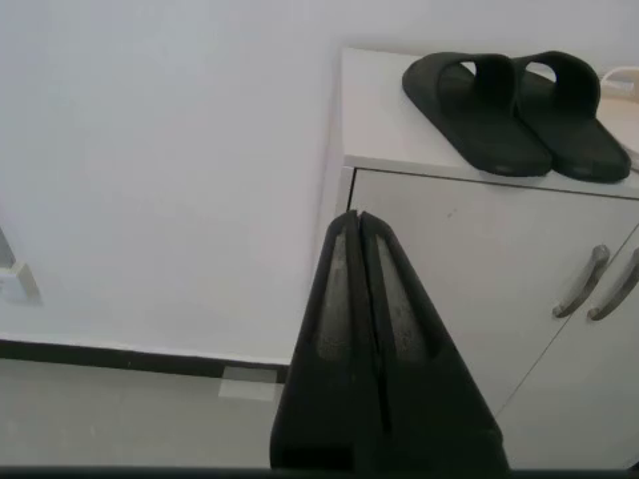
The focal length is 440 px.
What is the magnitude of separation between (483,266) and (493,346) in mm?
141

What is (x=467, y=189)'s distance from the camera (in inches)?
14.53

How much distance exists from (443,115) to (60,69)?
1.821ft

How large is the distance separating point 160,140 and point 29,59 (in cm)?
20.3

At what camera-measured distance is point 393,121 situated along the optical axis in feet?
1.32

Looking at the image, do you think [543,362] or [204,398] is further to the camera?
[204,398]

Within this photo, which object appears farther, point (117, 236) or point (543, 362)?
point (117, 236)

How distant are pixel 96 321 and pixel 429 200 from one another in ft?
2.82

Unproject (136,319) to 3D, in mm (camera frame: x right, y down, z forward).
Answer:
(-409, 179, 953)

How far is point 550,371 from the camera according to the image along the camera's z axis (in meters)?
0.55

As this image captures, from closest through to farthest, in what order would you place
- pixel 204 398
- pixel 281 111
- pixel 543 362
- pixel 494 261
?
1. pixel 494 261
2. pixel 543 362
3. pixel 281 111
4. pixel 204 398

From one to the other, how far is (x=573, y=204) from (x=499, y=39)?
33.3cm

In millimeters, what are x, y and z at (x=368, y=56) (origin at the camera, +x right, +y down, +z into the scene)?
(63, -241, 567)

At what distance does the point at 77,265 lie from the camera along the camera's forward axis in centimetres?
85.1

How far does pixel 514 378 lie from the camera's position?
0.56 meters

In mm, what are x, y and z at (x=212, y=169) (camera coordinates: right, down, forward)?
(-179, -116, 715)

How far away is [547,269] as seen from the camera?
17.04 inches

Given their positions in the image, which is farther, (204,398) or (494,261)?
(204,398)

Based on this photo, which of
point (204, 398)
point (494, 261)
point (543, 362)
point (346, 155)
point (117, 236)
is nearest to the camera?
point (346, 155)

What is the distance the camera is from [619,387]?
572 millimetres

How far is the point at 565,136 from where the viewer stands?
0.40m

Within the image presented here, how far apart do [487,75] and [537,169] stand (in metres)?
0.14

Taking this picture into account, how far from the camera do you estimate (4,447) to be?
2.969 feet
